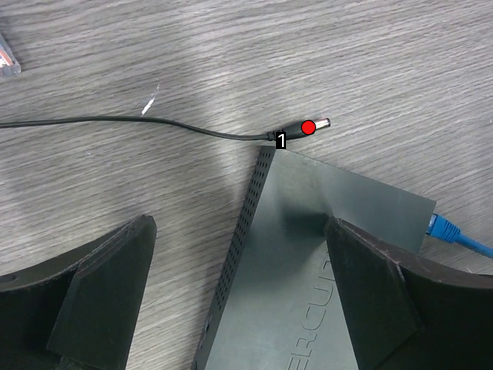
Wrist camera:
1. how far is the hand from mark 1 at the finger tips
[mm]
About 62 mm.
